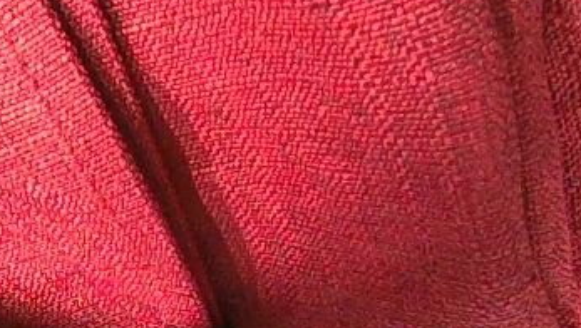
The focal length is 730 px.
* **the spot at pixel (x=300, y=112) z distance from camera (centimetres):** 10.4
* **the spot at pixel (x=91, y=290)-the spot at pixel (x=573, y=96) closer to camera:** spot at pixel (x=573, y=96)
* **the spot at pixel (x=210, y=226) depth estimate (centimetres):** 11.7
